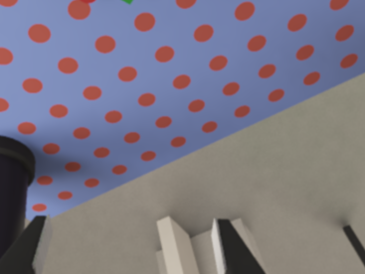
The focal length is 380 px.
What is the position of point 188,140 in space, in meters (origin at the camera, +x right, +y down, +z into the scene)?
(0.006, 0.004, 0.452)

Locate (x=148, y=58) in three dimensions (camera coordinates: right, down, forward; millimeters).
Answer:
(-32, -75, 352)

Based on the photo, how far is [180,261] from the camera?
1.740m

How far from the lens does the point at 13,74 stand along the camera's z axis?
32.7 centimetres

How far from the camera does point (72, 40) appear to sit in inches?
12.50

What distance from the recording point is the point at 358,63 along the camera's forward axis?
42.4cm

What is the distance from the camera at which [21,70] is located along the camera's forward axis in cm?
32.7

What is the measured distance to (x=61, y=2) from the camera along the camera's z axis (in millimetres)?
290

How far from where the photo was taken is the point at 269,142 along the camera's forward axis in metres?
1.642

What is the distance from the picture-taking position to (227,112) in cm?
43.3

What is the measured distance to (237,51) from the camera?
372 millimetres

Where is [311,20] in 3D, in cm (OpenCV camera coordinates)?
(12.2, -11.1, 36.7)
